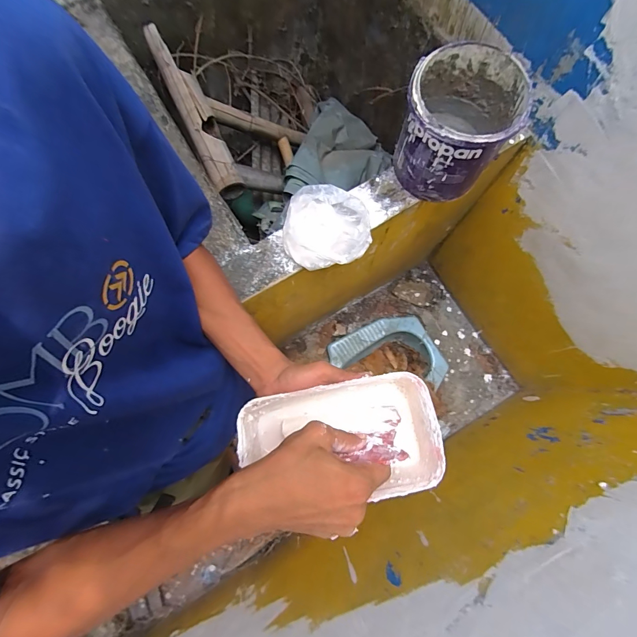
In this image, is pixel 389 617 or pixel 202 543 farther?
pixel 389 617

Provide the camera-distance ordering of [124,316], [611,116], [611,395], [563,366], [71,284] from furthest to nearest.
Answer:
[563,366]
[611,395]
[611,116]
[124,316]
[71,284]

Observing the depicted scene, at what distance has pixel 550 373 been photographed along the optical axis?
1.120 m

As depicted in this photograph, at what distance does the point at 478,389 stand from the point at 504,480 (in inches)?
22.05

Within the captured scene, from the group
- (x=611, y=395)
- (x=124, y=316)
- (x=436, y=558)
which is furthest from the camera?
(x=611, y=395)

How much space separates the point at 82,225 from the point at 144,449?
10.51 inches

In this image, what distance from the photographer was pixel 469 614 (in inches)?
21.19

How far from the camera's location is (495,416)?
120.1cm

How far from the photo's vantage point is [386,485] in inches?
13.14

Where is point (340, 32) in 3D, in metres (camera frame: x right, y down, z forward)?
(0.070, -0.918, 1.121)

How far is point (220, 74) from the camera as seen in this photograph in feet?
3.735

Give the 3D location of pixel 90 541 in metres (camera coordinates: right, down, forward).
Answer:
(-0.188, 0.184, 0.289)

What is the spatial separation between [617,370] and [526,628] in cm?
66.2

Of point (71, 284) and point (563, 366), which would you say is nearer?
point (71, 284)

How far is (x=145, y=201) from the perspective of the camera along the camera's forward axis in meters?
0.276

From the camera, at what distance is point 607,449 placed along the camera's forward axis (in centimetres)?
71.4

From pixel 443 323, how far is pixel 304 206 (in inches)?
35.73

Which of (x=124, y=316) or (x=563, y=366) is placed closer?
(x=124, y=316)

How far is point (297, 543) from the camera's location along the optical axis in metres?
1.217

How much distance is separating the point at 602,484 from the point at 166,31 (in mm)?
1463

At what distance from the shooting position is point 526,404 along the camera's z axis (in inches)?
45.49

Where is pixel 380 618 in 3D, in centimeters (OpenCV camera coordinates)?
(11.1, 54.0, 62.9)

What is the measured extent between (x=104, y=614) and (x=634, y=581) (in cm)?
60.3
